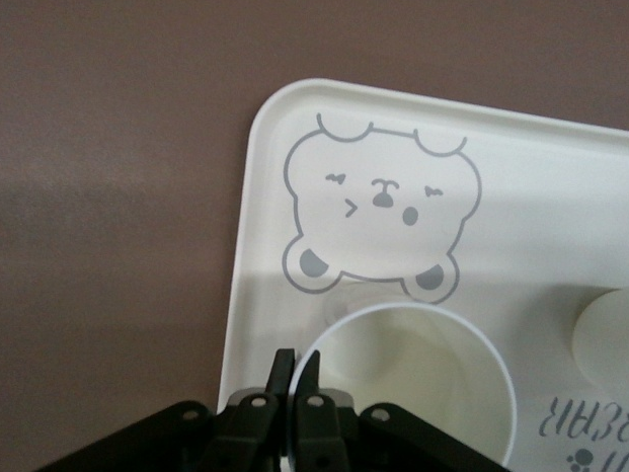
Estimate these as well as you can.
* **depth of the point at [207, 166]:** 19.7 centimeters
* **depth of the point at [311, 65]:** 19.6 centimeters
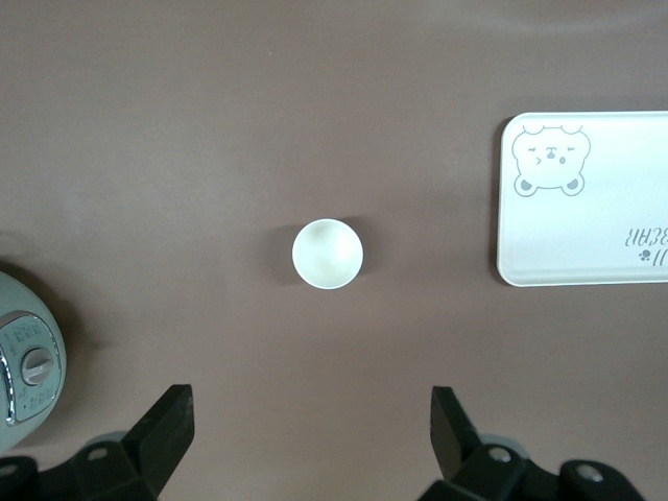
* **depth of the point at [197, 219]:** 51.4 centimeters
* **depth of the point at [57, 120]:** 49.1 centimeters
